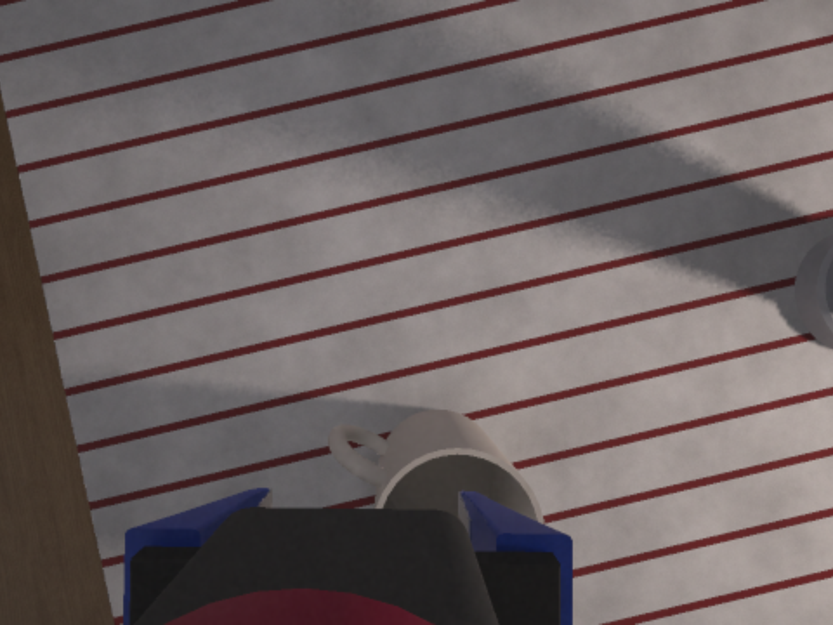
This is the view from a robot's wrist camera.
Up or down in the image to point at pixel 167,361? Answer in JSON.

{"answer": "up"}

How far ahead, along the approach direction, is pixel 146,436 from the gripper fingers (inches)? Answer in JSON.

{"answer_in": 6.7}

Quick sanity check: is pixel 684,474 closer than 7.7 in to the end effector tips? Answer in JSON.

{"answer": false}

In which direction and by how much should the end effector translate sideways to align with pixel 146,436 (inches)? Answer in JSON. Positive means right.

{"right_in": -6.5}

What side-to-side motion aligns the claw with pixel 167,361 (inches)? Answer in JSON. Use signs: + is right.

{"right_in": -6.0}

